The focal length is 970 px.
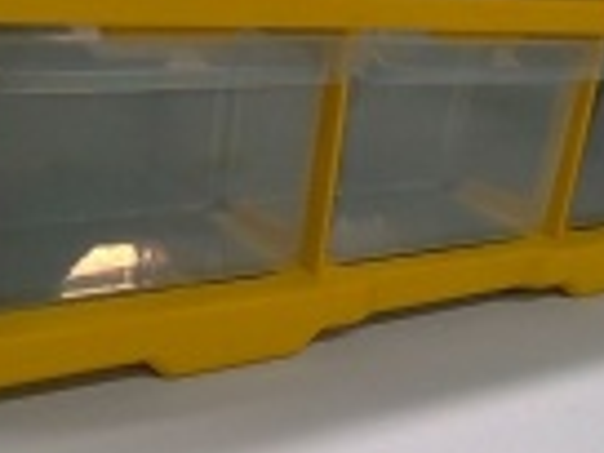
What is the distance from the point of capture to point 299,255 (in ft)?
1.084

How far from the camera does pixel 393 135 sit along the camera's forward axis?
1.114ft

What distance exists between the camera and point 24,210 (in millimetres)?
269

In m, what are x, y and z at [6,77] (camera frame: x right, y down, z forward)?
(-0.074, -0.037, 0.239)

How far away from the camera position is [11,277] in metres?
0.273

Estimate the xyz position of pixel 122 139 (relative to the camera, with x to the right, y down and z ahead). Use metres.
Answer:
(-0.052, -0.025, 0.278)

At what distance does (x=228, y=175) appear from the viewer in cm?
30.5

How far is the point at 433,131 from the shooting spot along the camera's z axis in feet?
1.150

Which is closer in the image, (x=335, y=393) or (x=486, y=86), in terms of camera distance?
(x=335, y=393)

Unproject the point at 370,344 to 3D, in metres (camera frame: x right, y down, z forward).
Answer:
(0.024, 0.042, 0.343)

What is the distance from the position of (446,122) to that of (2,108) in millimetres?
164

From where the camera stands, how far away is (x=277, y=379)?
1.018 ft

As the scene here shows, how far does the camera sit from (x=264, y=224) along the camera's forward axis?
0.319m

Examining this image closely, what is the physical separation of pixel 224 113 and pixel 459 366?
121 mm

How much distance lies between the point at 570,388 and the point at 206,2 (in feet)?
0.580

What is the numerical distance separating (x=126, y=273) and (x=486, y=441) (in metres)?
0.120

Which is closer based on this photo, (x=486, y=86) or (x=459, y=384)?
(x=459, y=384)

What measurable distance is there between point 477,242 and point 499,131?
0.147ft

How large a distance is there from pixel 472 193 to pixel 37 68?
0.188m

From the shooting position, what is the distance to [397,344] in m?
0.345
